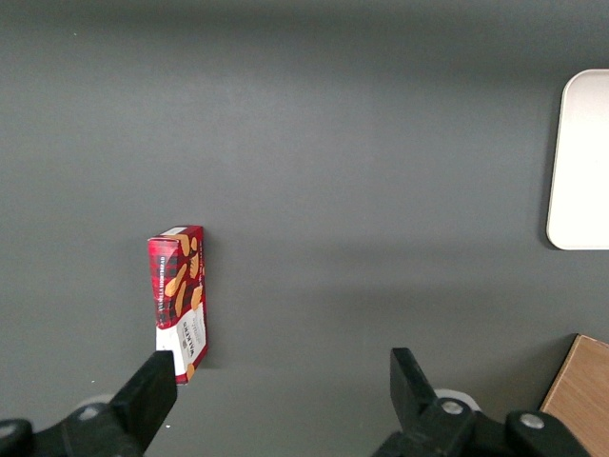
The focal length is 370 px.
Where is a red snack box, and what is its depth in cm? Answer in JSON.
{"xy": [180, 300], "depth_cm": 47.9}
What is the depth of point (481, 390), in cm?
60.0
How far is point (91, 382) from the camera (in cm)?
58.0
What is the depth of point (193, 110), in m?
0.52
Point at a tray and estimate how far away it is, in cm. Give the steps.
Location: (579, 162)
Opposite edges: (577, 74), (577, 249)
Span in the image = 249 − 74 = 175 px
Physical span ≈ 25.3 cm
Distance = focal length × physical span ÷ span in the image = 370 × 25.3 ÷ 175 = 53.5 cm
